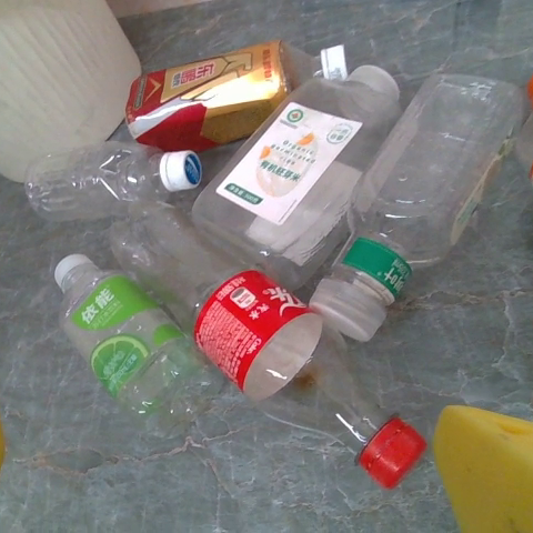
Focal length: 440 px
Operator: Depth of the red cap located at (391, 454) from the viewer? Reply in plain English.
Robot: Along the camera's viewing axis, the red cap located at (391, 454) is 19.1 centimeters out.
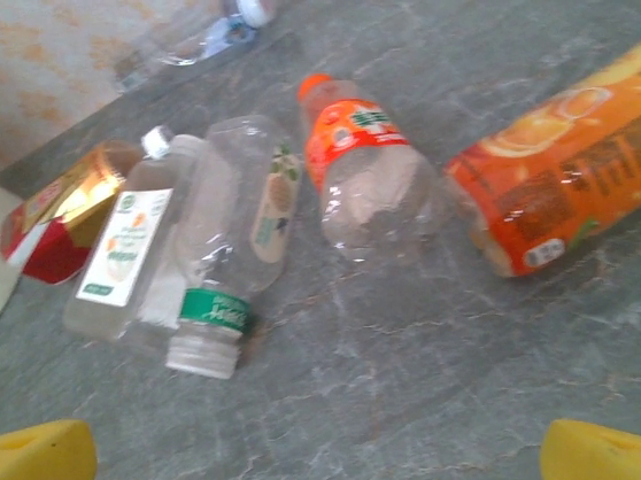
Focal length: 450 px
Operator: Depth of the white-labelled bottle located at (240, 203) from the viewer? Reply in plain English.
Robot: Along the camera's viewing axis, the white-labelled bottle located at (240, 203) is 26.8 centimeters out.
